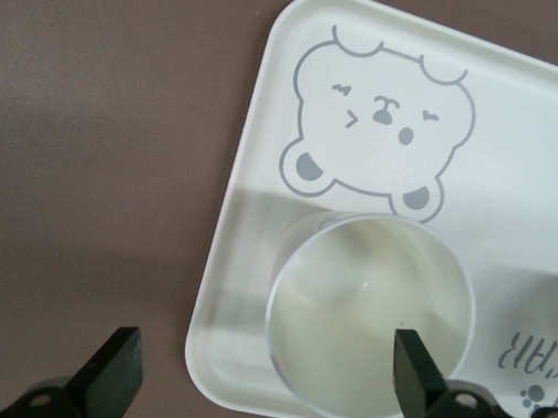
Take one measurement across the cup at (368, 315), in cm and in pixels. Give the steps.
Real span ≈ 9.6 cm
Endpoints: (287, 384), (446, 250)
Span in pixels = √((446 - 287)² + (384 - 250)²) = 208 px
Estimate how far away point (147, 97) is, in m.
0.215
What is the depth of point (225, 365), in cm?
22.3
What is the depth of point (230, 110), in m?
0.221
